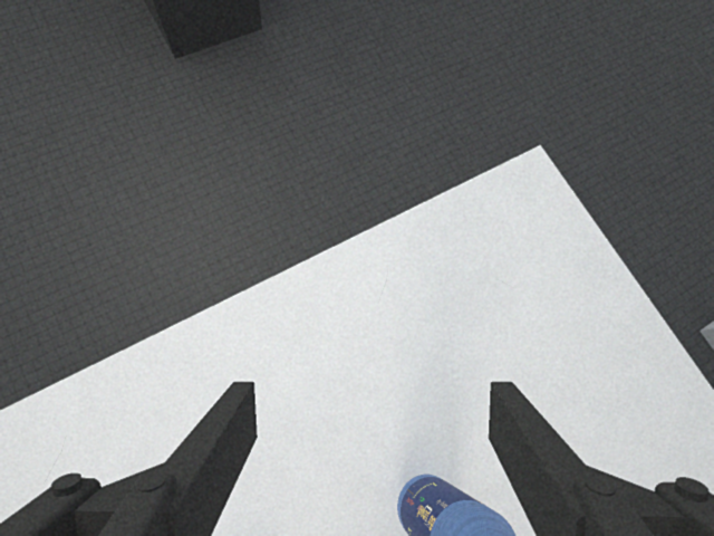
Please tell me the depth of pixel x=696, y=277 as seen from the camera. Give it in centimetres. 133.9
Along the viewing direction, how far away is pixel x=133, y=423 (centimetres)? 40.5
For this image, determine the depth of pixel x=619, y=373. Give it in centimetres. 47.3
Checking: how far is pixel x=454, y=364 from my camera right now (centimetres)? 45.5
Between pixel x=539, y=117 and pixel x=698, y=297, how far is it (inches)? 28.9
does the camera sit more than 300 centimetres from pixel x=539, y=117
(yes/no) No
